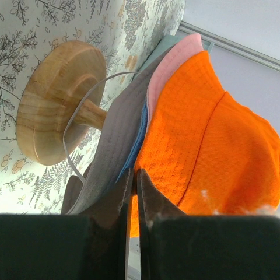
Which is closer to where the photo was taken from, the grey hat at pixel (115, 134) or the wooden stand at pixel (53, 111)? grey hat
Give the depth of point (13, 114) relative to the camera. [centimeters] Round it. 21
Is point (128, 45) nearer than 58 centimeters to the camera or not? Yes
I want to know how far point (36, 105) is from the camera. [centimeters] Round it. 20
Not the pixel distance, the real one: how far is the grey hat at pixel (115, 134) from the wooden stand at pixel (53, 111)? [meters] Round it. 0.10
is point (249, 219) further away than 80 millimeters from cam No
